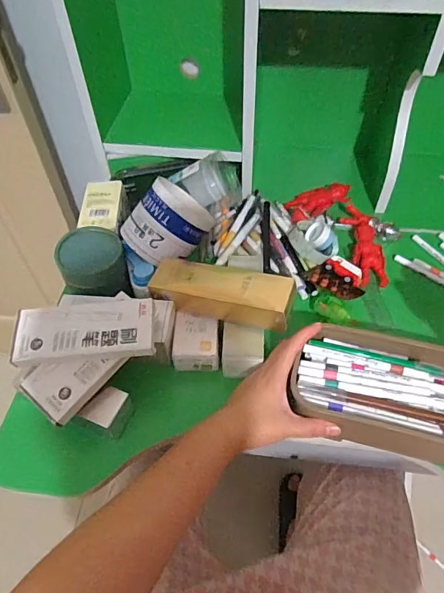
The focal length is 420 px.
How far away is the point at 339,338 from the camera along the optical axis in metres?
0.521

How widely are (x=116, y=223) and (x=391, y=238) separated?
0.411 metres

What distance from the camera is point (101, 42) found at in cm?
66.0

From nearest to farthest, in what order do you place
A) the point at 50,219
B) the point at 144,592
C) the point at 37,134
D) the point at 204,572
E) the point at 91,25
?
the point at 144,592
the point at 204,572
the point at 91,25
the point at 37,134
the point at 50,219

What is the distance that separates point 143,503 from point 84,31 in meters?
0.652

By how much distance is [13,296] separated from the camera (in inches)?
54.29

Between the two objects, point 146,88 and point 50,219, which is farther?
point 50,219

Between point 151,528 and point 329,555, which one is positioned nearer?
point 151,528

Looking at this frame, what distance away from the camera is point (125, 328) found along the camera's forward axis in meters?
0.458

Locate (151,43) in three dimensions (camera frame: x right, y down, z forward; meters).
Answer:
(-0.116, -0.414, 0.692)

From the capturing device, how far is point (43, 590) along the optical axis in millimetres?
322

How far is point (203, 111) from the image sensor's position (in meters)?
0.762

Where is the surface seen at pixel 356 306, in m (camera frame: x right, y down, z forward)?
(0.184, 0.014, 0.577)

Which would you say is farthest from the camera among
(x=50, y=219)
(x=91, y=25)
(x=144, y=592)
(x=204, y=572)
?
(x=50, y=219)

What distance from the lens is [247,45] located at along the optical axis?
514 millimetres

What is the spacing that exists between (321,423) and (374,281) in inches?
10.04

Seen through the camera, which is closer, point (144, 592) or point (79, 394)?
point (144, 592)

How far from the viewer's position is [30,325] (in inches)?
18.32

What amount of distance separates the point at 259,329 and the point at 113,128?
0.461 m

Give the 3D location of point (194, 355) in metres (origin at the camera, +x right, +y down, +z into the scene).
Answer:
(-0.033, 0.072, 0.514)

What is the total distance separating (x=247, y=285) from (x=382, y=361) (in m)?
0.173

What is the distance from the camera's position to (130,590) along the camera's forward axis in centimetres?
34.7

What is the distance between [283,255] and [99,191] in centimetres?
28.4
